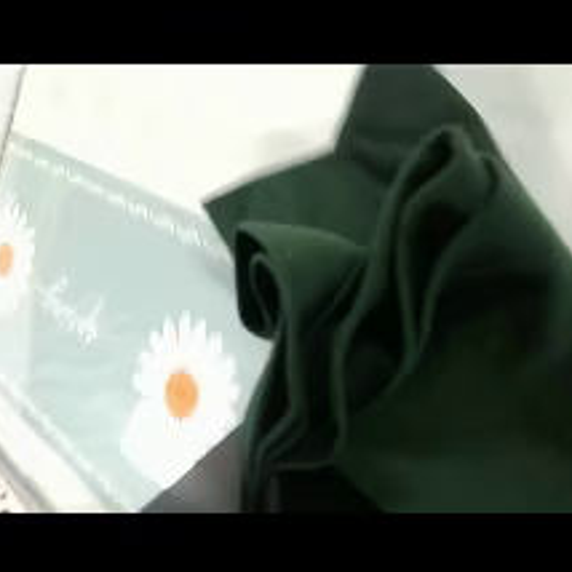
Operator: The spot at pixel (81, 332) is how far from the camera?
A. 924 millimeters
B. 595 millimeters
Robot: B.
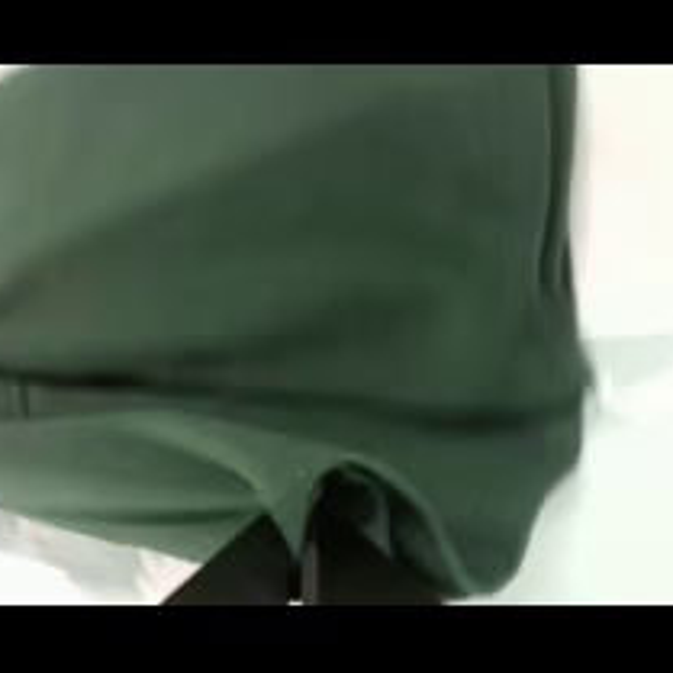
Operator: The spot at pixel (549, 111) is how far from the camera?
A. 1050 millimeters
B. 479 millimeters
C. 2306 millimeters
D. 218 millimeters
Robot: D.
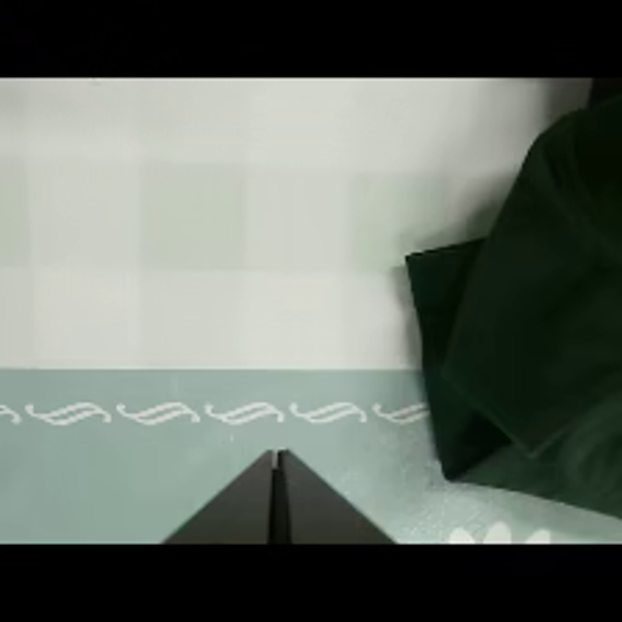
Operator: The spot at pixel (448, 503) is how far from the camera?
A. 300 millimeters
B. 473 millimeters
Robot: A.
